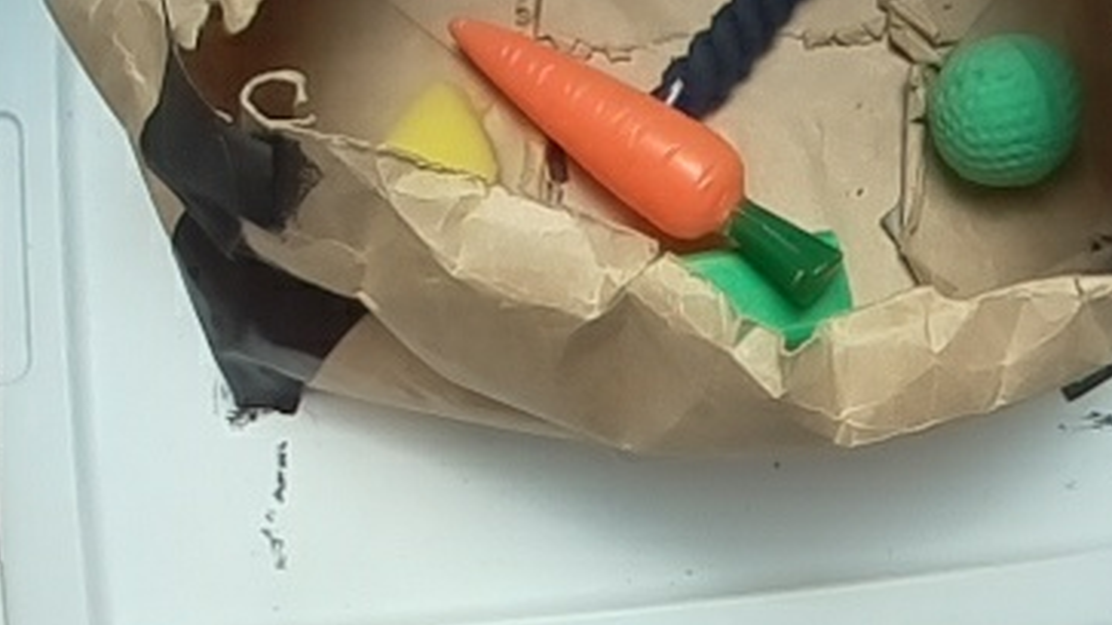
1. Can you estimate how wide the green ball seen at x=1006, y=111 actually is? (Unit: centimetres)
3.9
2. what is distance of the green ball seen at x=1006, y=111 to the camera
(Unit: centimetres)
26.1
